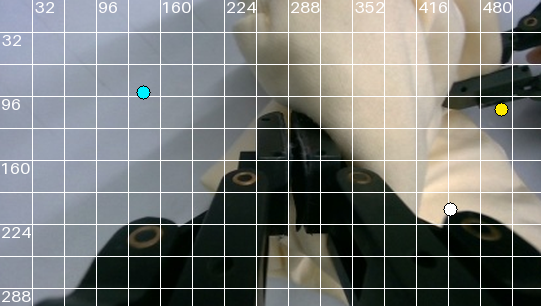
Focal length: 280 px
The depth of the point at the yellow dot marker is 22 cm.
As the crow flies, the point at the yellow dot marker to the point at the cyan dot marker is 25 cm.
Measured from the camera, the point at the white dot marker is 15 cm away.
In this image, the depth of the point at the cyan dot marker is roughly 14 cm.
